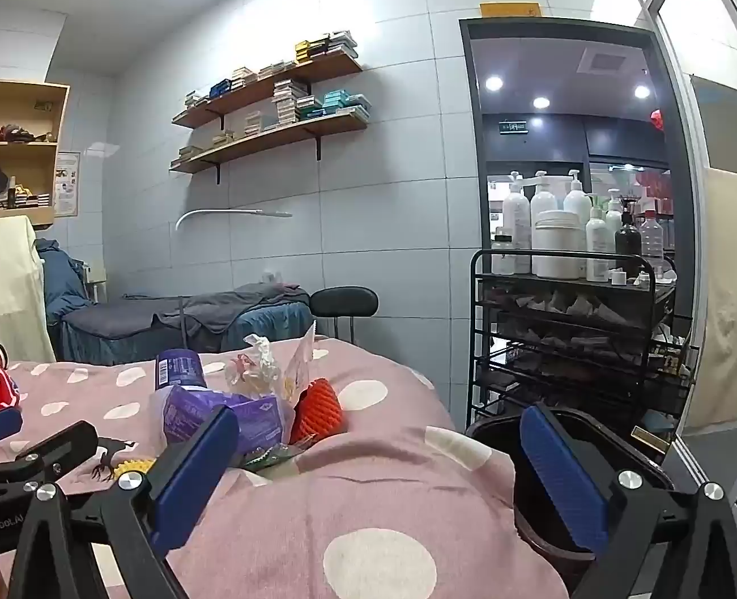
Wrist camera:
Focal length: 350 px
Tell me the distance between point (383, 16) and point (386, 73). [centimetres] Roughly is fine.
38
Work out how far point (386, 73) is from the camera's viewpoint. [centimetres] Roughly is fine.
139
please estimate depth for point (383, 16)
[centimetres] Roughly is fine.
133
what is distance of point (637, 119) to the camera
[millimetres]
3086
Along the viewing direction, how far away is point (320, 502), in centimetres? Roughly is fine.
23
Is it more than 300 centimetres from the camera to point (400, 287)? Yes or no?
no
